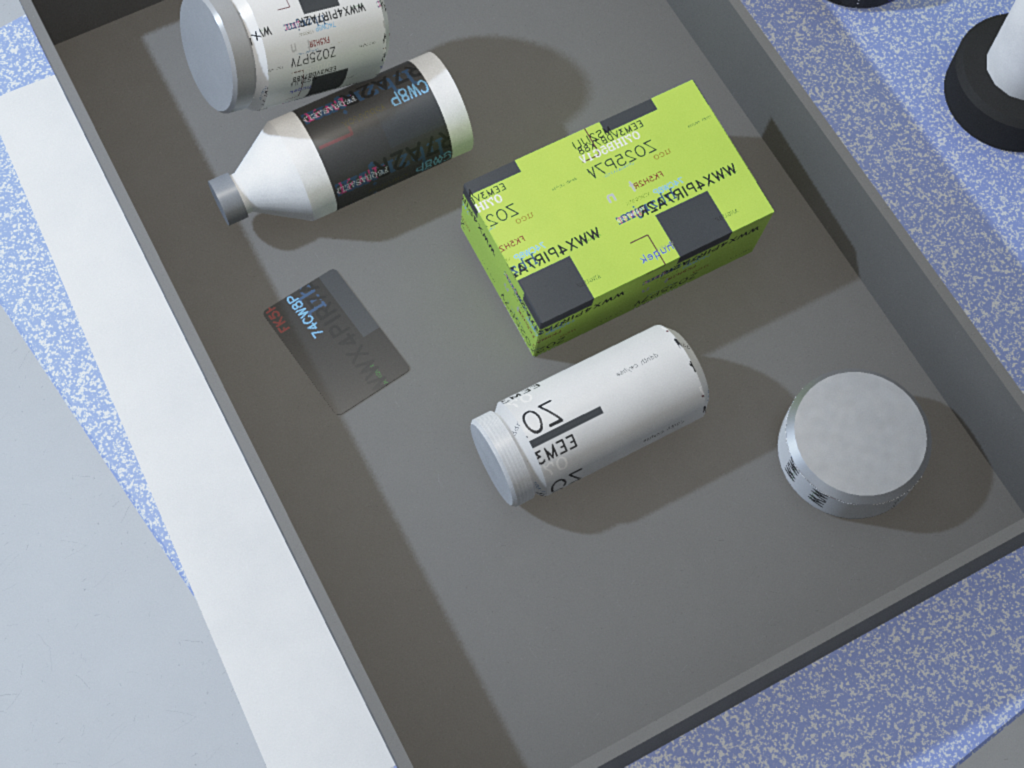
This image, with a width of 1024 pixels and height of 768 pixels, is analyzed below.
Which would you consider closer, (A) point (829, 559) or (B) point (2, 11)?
(A) point (829, 559)

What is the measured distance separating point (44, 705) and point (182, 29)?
89.5 centimetres

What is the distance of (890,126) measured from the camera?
3.219 feet

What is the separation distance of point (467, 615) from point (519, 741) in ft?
0.25

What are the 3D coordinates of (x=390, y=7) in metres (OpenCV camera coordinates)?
(-0.083, -0.258, 1.009)

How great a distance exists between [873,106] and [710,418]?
0.26m

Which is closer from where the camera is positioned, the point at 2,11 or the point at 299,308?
the point at 299,308

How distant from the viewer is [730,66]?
0.97 meters

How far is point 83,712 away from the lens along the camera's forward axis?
1525 millimetres

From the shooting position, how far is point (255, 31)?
836 millimetres

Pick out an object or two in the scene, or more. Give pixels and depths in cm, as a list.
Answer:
- jar (591, 414): 83.1 cm
- bottle (349, 145): 89.3 cm

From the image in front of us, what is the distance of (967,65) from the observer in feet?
3.15

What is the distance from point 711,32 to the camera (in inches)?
38.24

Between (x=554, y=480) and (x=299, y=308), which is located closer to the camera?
(x=554, y=480)

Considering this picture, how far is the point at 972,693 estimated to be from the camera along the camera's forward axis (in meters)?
0.83

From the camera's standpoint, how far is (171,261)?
931mm

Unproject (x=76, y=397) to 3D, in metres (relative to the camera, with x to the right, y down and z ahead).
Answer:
(-0.265, 0.008, 0.897)

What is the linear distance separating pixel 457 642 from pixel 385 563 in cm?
6.3
